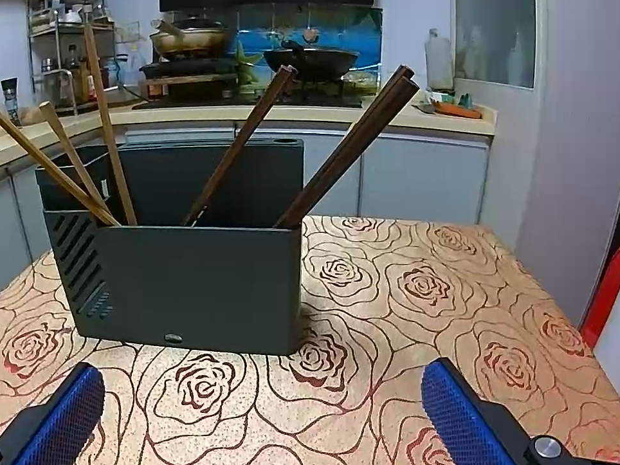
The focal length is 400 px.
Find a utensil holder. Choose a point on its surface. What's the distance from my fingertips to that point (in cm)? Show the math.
Where the fingertips would meet: pixel (265, 366), depth ~ 12.9 cm
Utensil holder: pixel (221, 282), depth ~ 29.4 cm
Ahead = object depth - fingertip depth = 29.4 - 12.9 = 16.5 cm
Right of the fingertips ~ -3.2 cm
Down from the fingertips ~ -1.7 cm
Total distance = sqrt(ahead**2 + right**2 + down**2) = sqrt(16.5**2 + (-3.2)**2 + (-1.7)**2) = 16.9 cm
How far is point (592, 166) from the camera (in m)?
0.68
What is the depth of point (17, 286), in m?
0.42
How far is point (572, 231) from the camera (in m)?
0.76
